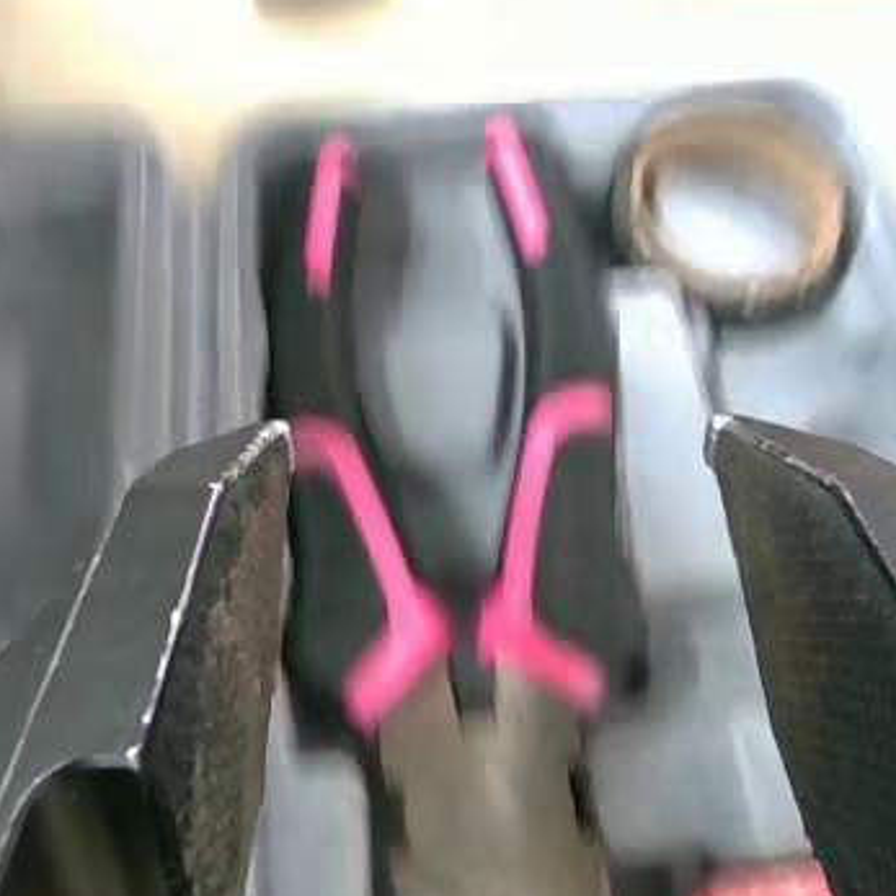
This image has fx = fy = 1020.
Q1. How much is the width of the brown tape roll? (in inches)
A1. 1.6

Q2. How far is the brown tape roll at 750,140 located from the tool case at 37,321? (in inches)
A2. 5.3

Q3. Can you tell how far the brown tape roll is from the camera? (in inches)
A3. 7.4

